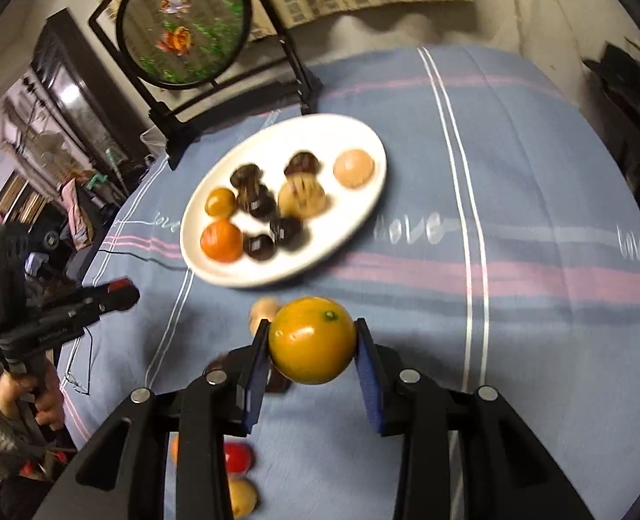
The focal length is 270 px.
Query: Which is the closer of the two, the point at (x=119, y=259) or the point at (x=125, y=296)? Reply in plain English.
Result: From the camera's viewpoint, the closer of the point at (x=119, y=259) and the point at (x=125, y=296) is the point at (x=125, y=296).
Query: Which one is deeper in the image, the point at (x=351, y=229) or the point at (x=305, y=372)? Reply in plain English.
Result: Of the point at (x=305, y=372) and the point at (x=351, y=229), the more remote from the camera is the point at (x=351, y=229).
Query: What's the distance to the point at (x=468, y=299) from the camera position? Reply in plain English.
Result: The point at (x=468, y=299) is at a depth of 173mm.
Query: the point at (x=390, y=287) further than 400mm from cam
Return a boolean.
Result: false
